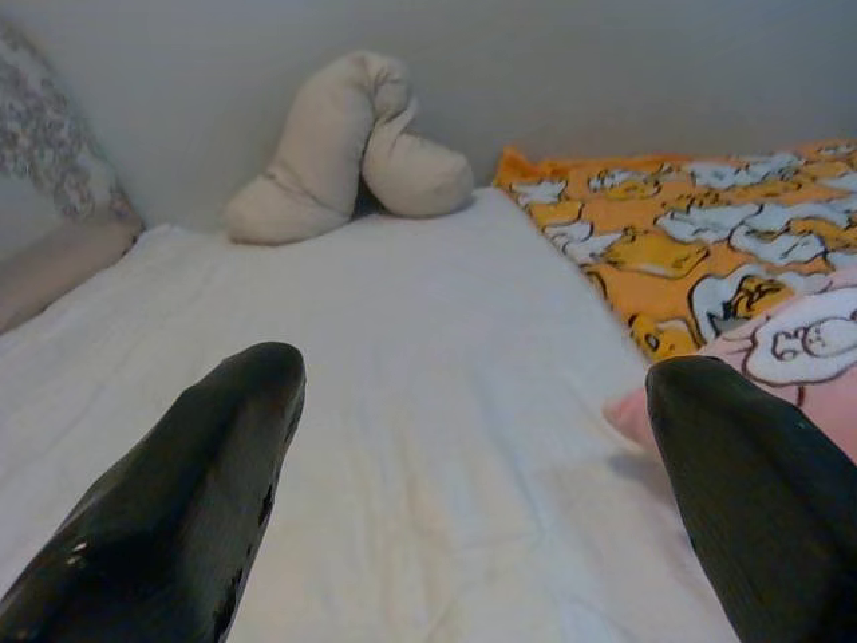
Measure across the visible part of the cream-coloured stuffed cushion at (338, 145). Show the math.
Real size ≈ 28.2 cm
Opposite edges: (324, 68), (352, 216)
Size in the image = √((352 - 324)² + (216 - 68)²) = 151 px
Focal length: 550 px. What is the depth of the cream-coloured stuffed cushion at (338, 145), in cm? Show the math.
Distance = focal length · real size / size in the image = 550 · 28.2 / 151 = 102.7 cm
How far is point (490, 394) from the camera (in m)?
0.507
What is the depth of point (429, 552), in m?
0.354
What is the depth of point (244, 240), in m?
1.058
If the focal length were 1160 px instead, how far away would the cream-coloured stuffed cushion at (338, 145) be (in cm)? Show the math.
Distance = focal length · real size / size in the image = 1160 · 28.2 / 151 = 216.6 cm
